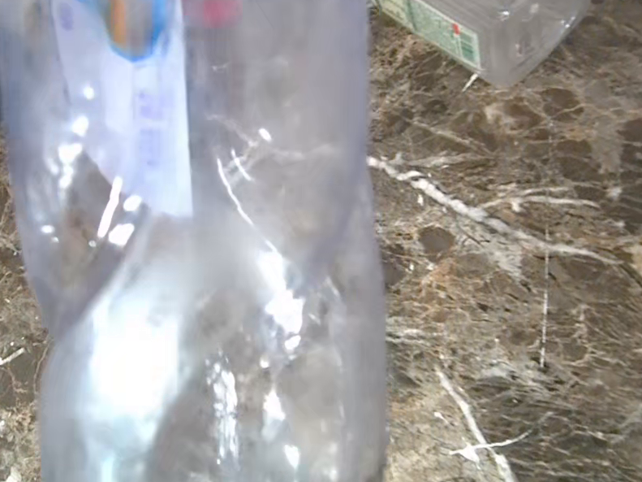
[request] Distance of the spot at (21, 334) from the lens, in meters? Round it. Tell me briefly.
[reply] I'd say 0.33 m.
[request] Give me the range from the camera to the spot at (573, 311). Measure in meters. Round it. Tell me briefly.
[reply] 0.26 m or so.
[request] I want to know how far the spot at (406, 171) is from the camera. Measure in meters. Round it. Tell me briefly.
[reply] I'd say 0.29 m.
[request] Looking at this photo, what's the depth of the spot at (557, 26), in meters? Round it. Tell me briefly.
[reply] 0.26 m.
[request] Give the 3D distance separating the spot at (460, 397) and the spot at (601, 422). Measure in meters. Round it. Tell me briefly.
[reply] Somewhere around 0.05 m.
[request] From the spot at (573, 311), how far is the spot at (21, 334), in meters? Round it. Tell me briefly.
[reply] Best guess: 0.32 m.
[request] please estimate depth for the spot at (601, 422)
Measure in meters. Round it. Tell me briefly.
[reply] 0.25 m or so.
